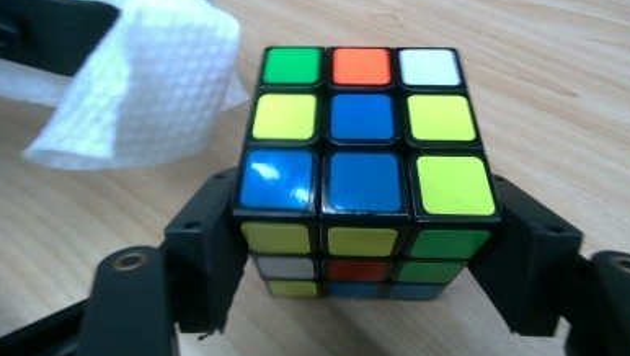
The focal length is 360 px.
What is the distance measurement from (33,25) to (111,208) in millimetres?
77

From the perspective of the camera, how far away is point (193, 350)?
0.362 feet

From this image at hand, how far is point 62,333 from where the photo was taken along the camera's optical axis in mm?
60

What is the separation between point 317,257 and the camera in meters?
0.077

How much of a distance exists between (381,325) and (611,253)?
2.64 inches

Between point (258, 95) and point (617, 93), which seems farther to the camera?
point (617, 93)

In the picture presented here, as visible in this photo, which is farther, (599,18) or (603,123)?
(599,18)

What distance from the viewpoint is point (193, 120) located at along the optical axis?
3.80 inches

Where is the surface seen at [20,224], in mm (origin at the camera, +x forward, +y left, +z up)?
(138, 115, -18)

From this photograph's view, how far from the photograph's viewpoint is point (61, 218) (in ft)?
0.455

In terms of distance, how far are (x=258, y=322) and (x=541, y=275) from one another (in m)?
0.083

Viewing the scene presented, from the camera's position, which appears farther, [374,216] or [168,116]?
[168,116]

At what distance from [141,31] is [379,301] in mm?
102

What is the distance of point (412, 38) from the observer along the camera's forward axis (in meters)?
0.191

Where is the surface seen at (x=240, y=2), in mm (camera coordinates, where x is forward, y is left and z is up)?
(218, 46, 108)

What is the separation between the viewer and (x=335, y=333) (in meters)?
0.111

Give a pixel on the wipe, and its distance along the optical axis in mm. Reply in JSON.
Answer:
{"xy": [144, 85], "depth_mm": 81}

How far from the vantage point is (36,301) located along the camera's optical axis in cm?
12.1
